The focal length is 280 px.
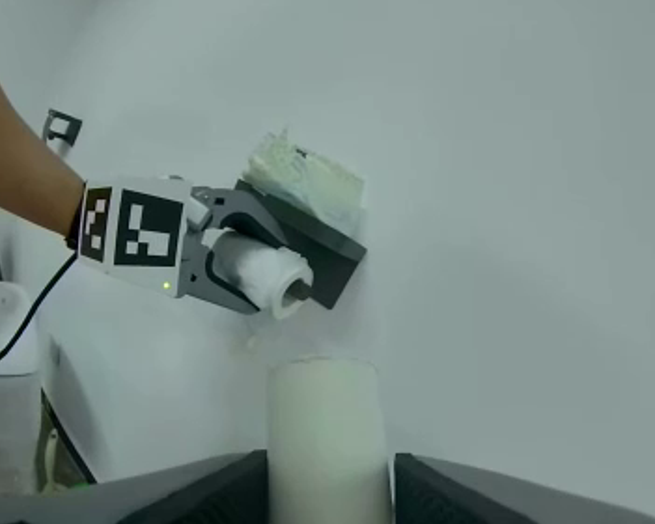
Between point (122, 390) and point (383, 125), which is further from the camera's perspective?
point (122, 390)

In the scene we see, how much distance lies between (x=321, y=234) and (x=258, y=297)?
0.097 m

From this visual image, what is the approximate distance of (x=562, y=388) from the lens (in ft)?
0.821

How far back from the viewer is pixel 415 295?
338 mm

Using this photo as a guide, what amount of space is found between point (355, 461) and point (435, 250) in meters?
0.290

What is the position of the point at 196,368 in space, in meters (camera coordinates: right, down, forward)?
(-0.242, 0.189, 0.462)

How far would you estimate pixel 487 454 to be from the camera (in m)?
0.268

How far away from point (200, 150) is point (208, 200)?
0.349 metres

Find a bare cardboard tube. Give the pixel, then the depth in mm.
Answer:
[334,523], 76 mm

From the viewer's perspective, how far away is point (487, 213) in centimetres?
31.5

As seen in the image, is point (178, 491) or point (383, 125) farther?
point (383, 125)

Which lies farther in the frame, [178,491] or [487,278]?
[487,278]

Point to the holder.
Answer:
(325, 248)

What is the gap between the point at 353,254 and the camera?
34.2cm

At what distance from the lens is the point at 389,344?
0.339 m

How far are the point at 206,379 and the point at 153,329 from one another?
0.559ft

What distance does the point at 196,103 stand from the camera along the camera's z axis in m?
0.537

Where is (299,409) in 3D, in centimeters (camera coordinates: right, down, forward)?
(-1.1, 5.5, 9.6)

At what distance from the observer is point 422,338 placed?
32.5 centimetres
